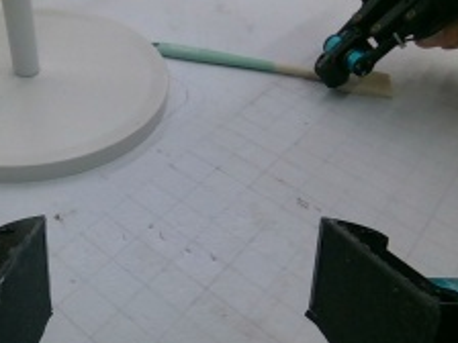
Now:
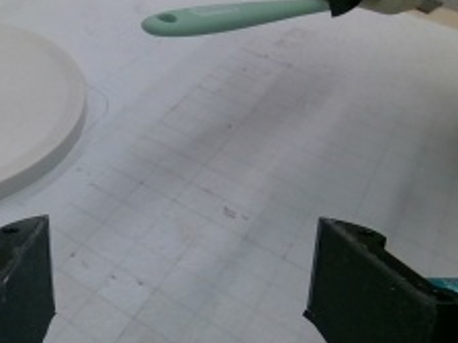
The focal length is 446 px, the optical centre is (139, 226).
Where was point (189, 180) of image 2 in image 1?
[264, 170]
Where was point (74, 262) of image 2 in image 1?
[152, 233]
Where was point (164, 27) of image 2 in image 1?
moved
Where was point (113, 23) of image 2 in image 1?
[196, 21]
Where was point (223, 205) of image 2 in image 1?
[297, 195]
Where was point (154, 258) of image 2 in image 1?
[227, 237]
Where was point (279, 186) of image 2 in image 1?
[353, 183]
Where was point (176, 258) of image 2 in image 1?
[249, 239]
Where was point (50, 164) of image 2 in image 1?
[132, 143]
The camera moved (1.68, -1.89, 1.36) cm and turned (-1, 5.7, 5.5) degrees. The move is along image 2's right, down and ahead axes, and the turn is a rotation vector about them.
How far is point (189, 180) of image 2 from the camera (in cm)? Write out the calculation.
In image 1: (264, 170)
Lens distortion: small
With the camera's turn undone = (264, 170) rotated by (1, -5.7, -5.5) degrees = (211, 154)
Parallax in y = 154 - 180 = -26 px
Pixels from centre = 154 - 226 = -72 px
Depth = (focal length * move down - pixels from centre * move ahead) / parallax = (446 * (-1.89) - (-72) * 1.36) / (-26) = (-842.94 - (-97.92)) / (-26) = -745.02 / (-26) = 28.7 cm
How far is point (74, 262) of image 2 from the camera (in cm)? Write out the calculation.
In image 1: (152, 233)
Lens distortion: small
With the camera's turn undone = (152, 233) rotated by (1, -5.7, -5.5) degrees = (108, 226)
Parallax in y = 226 - 262 = -36 px
Pixels from centre = 226 - 226 = 0 px
Depth = (focal length * move down - pixels from centre * move ahead) / parallax = (446 * (-1.89) - 0 * 1.36) / (-36) = (-842.94 - 0) / (-36) = -842.94 / (-36) = 23.4 cm
